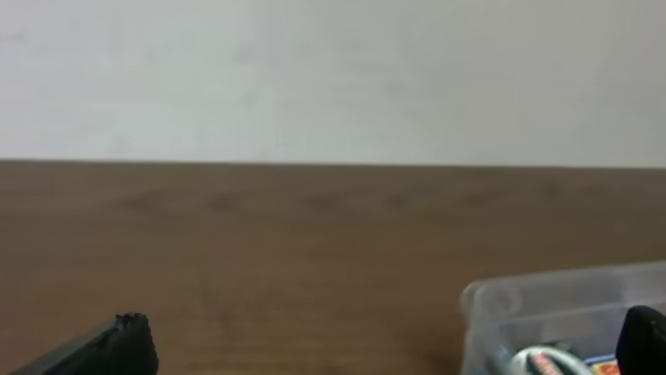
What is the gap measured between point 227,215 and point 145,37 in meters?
0.219

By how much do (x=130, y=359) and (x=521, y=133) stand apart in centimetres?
70.1

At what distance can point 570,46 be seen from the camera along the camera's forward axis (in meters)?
0.659

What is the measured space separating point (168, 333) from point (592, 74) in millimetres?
652

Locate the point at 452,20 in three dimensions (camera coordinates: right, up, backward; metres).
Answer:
(0.154, 0.215, -0.610)

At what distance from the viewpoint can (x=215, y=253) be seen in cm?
47.1

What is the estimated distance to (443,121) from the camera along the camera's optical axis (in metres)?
0.673

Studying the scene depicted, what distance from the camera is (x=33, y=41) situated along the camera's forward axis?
0.534m

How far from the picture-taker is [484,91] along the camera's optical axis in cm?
66.5

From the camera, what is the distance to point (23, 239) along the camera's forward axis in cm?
45.8

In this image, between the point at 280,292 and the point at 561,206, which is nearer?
the point at 280,292

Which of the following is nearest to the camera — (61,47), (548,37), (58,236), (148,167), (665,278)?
(665,278)

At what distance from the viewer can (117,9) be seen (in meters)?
0.534

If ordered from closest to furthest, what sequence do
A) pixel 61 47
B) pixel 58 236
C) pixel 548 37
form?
pixel 58 236 → pixel 61 47 → pixel 548 37

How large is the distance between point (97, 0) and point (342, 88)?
286 mm

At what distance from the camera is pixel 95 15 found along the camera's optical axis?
0.533m

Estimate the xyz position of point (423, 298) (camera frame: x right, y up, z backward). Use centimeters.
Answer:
(8.3, -10.0, -44.4)

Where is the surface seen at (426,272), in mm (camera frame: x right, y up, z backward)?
(92, -83, -479)

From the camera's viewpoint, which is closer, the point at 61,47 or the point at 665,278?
the point at 665,278

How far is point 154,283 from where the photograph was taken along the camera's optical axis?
16.74 inches

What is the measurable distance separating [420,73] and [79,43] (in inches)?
15.70

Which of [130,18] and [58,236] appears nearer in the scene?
[58,236]

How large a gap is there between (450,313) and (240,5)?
1.308ft
